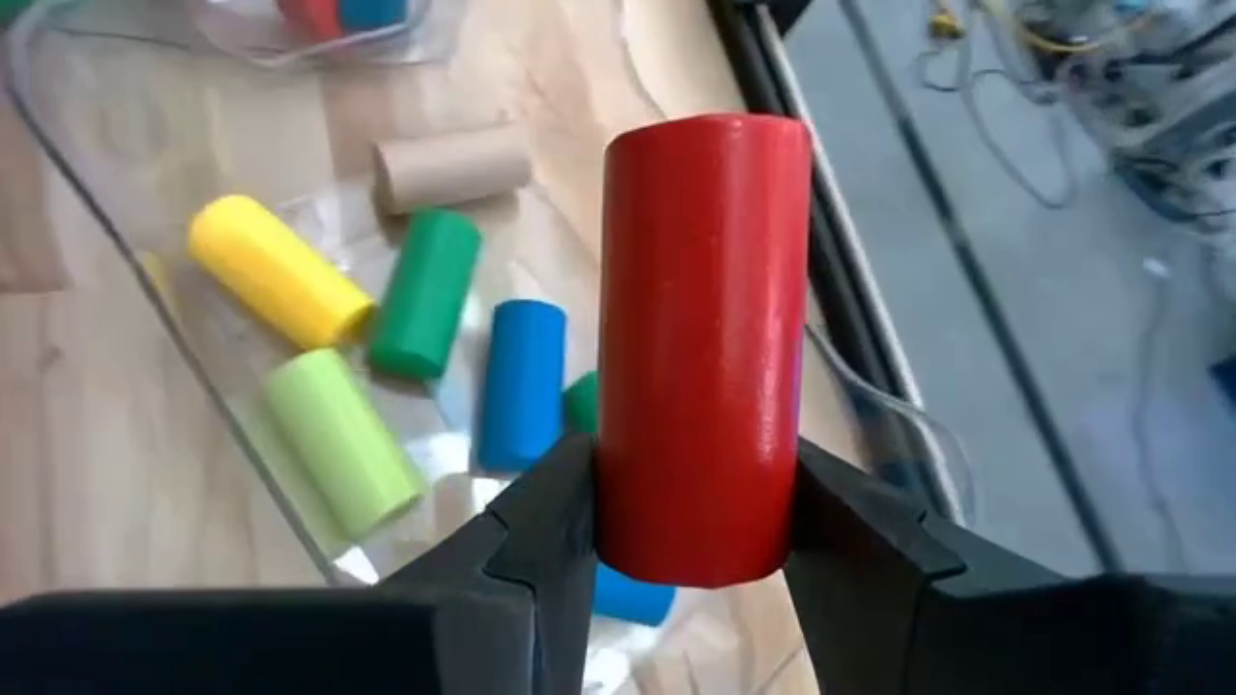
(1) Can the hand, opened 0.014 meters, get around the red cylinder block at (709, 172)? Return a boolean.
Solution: False
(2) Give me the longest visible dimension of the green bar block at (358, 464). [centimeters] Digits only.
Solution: 6.4
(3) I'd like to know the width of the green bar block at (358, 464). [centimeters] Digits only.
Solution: 2.9
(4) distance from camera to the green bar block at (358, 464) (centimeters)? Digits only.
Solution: 20.8
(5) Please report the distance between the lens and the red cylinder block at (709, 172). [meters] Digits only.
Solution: 0.081
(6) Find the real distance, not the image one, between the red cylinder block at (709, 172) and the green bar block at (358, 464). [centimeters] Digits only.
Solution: 17.3
